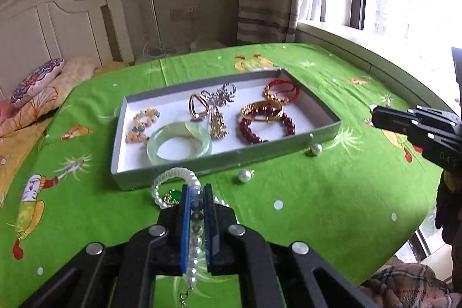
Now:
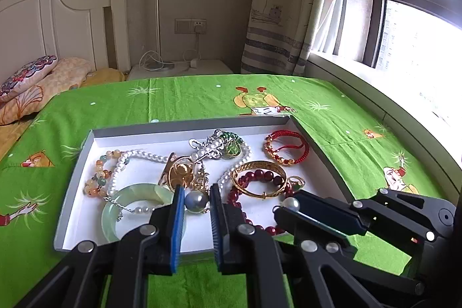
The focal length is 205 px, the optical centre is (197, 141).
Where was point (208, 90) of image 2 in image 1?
[211, 61]
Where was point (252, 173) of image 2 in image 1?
[256, 109]
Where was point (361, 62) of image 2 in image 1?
[348, 25]
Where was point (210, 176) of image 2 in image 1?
[224, 114]
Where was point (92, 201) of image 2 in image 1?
[134, 145]
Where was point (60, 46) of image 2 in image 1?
[64, 48]
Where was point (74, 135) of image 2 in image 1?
[106, 108]
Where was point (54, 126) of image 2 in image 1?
[84, 106]
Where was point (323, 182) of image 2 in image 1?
[313, 112]
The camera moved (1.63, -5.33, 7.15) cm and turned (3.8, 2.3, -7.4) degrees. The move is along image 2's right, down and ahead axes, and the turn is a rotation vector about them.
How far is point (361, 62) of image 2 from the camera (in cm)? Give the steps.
In image 1: (348, 25)
Lens distortion: too large to triangulate
Estimated depth ≈ 71.5 cm
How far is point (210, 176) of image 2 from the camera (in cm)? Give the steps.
In image 1: (224, 114)
Lens distortion: small
Corrected for the turn = (224, 114) rotated by (-3.8, -2.3, 7.4) degrees = (218, 131)
Parallax in y = 131 - 176 = -45 px
Pixels from centre = 131 - 141 = -10 px
Depth = (focal length * move down - pixels from centre * move ahead) / parallax = (205 * (-5.33) - (-10) * 7.15) / (-45) = (-1092.65 - (-71.5)) / (-45) = -1021.15 / (-45) = 22.7 cm
